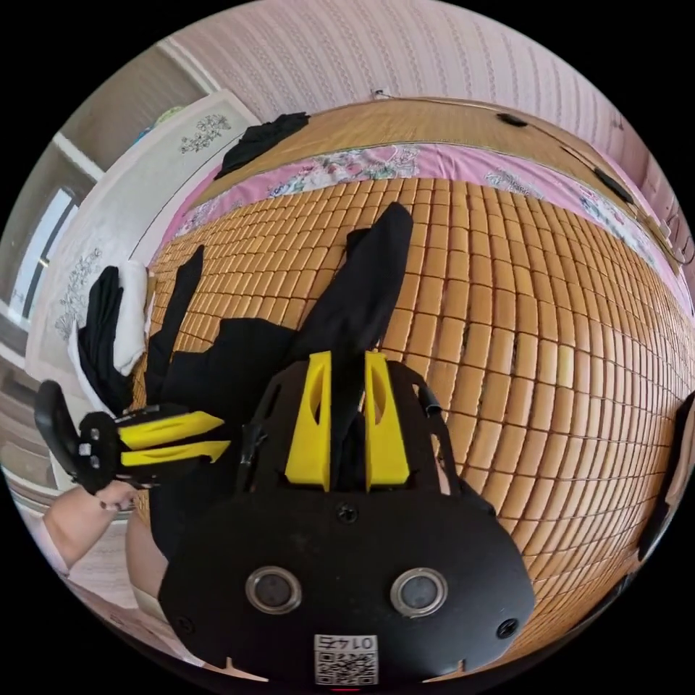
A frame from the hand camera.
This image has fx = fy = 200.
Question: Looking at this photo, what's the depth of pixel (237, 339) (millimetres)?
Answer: 218

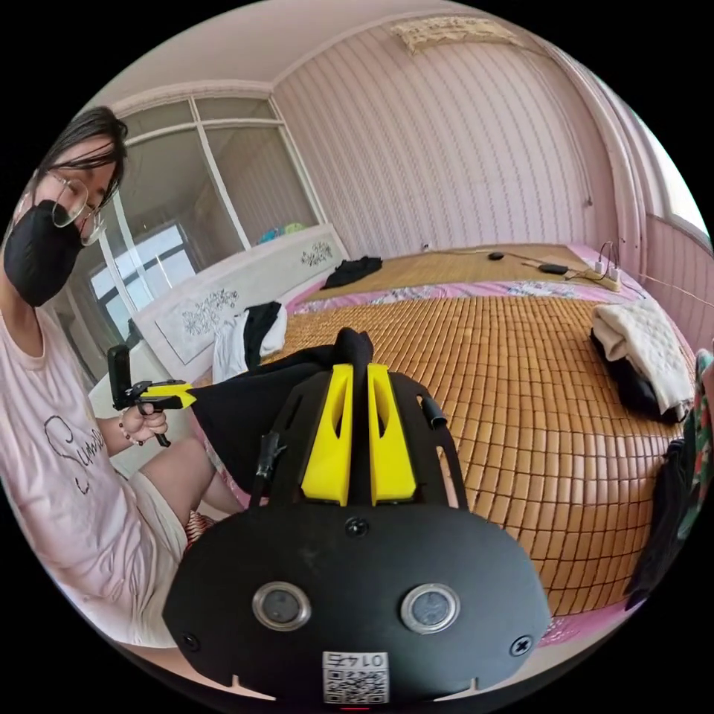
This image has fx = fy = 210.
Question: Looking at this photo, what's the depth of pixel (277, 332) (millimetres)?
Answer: 843

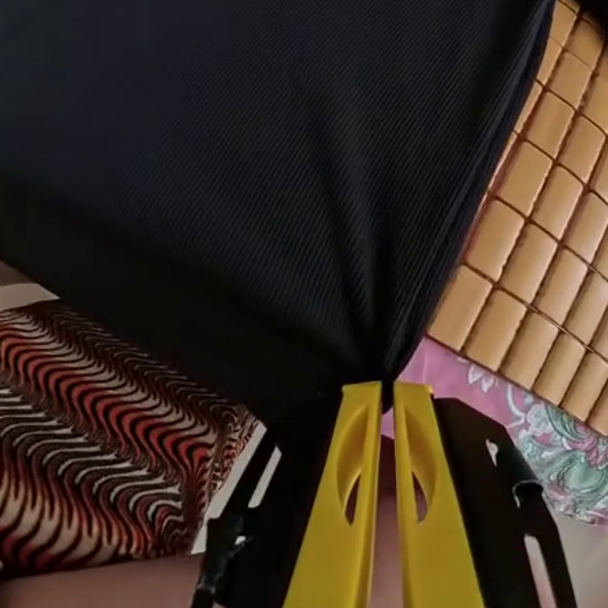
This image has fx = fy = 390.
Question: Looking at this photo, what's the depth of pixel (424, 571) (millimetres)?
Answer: 54

